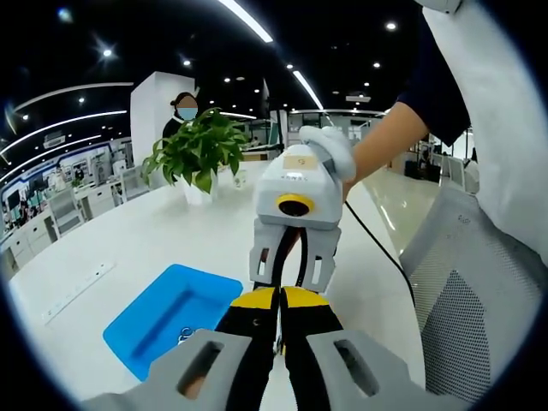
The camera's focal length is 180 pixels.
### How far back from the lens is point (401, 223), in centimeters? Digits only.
219

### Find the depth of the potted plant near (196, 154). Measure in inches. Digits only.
18

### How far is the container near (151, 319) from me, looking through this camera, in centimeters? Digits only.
16

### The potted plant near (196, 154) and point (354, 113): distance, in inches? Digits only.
241

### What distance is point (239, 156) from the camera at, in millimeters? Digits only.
617

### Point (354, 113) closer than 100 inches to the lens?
No.

